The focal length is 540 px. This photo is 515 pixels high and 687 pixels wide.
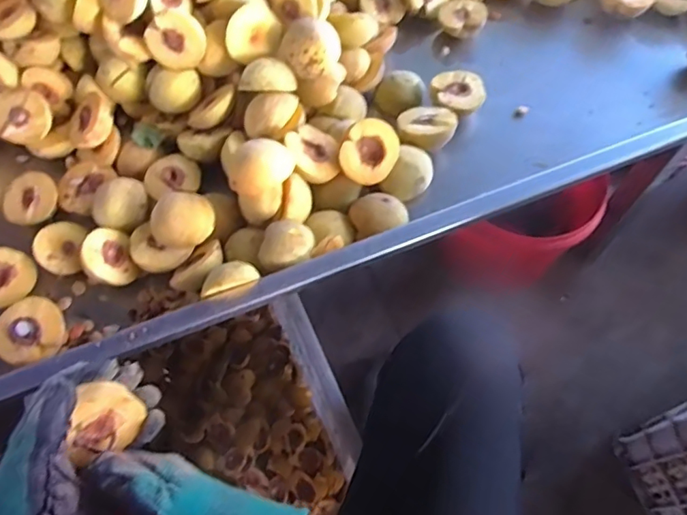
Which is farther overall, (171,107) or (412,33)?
(412,33)

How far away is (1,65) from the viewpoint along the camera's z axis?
61.3cm

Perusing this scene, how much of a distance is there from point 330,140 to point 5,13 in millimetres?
414

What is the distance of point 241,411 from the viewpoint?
79.0cm

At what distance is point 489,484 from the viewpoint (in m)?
0.443

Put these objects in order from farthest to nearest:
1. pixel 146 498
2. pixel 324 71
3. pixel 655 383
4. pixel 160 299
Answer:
pixel 655 383 > pixel 324 71 > pixel 160 299 > pixel 146 498

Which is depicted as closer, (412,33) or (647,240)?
(412,33)

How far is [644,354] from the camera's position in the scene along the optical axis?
38.86 inches

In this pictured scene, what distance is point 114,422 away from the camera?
412mm

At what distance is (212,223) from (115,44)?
0.794 ft

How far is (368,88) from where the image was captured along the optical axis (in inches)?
27.82

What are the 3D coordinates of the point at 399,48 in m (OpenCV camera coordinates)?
(0.080, -0.303, 0.780)

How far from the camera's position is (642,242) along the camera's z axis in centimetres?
107.8

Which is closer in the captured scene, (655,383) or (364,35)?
(364,35)

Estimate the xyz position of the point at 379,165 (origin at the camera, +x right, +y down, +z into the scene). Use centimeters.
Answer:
(3.9, -10.2, 59.3)

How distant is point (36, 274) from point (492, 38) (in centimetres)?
67.5

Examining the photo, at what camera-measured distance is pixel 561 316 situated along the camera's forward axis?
1009mm

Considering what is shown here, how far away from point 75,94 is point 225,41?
20.1 cm

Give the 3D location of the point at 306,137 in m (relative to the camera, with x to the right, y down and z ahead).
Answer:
(-0.042, -0.133, 0.595)

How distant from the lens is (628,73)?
0.763 m

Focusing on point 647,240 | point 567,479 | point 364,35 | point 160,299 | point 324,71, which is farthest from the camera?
point 647,240

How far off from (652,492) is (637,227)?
1.639 feet

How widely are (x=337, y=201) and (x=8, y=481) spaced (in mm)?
404
